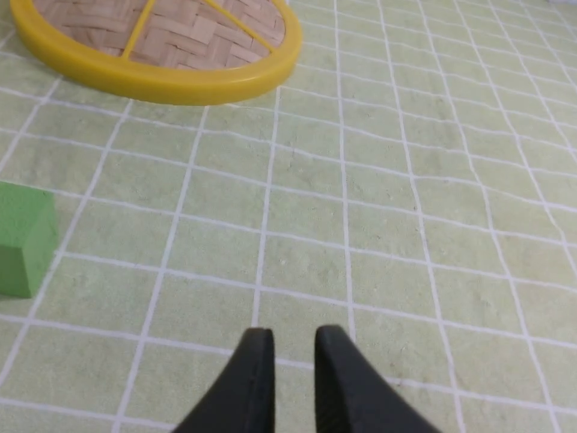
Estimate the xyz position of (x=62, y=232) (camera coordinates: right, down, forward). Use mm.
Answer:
(-112, 8, 268)

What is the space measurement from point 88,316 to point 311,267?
11.5 cm

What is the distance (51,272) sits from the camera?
0.820 ft

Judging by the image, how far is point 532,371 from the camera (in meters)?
0.275

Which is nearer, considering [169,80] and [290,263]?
[290,263]

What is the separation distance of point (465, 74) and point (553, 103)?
0.270ft

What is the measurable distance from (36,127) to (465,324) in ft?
0.871

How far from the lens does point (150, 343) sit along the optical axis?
9.30 inches

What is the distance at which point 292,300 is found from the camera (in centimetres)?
27.2

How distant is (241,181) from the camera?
32.6cm

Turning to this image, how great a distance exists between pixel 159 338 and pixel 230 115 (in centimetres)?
18.2

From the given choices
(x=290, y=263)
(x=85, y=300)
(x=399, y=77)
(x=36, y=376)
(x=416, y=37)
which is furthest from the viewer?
(x=416, y=37)

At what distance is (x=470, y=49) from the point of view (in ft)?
1.780

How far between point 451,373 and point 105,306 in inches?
6.50

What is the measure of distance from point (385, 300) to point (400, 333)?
2.0 centimetres

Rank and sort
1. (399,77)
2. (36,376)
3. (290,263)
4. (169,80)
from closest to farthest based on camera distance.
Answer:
(36,376) < (290,263) < (169,80) < (399,77)

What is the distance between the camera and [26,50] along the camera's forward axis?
37.0cm

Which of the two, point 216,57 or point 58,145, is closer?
point 58,145

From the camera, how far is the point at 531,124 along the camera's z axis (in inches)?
18.14

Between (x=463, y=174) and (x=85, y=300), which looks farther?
(x=463, y=174)

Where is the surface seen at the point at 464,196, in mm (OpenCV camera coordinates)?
(117, -13, 368)

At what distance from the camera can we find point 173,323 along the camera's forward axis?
246mm

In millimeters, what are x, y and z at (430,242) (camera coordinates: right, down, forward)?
(85, 15, 328)
